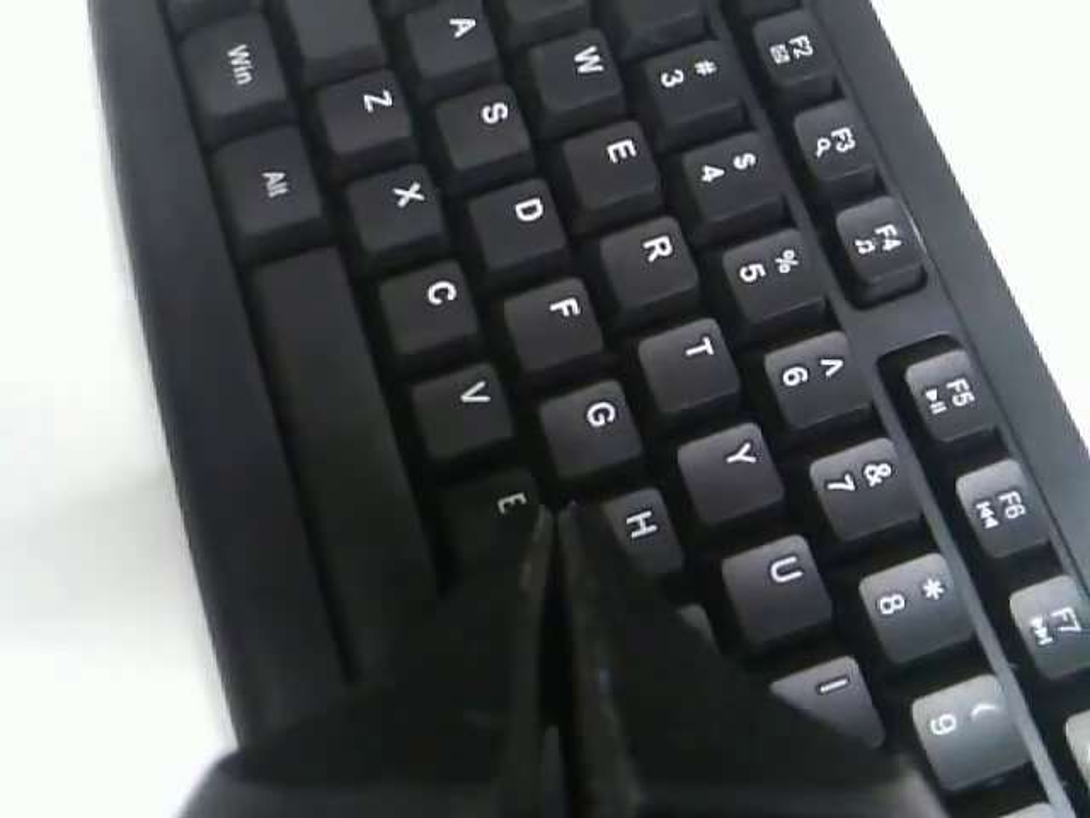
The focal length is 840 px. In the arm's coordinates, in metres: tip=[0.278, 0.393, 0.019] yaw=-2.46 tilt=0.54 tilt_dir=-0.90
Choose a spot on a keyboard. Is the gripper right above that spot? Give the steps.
Keyboard: at (482, 263)
Going straight down, the gripper lands at: (551, 601)
Gap right in the image ≈ -0.013 m
Gap up in the image ≈ 0.056 m
Image right, in the arm's axes = (cos(yaw), sin(yaw)) = (cos(-2.46), sin(-2.46)) = (-0.777, -0.630)
Image up, in the arm's axes = (-sin(yaw), cos(yaw)) = (0.630, -0.777)
Move = gap right × image right + gap up × image up = -0.013 × (-0.777, -0.630) + 0.056 × (0.630, -0.777) = (0.045, -0.035) m
New position = tip + move = (0.278, 0.393) + (0.045, -0.035) = (0.323, 0.358) m
Distance to move = √(0.045² + (-0.035)²) = 0.057 m
Lined up (within 0.02 m)? 0.057 ≥ 0.02, so no
